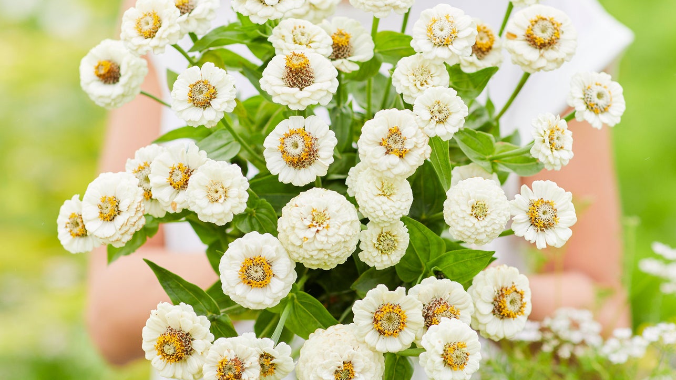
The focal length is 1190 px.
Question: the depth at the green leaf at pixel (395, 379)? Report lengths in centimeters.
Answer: 81.5 centimeters.

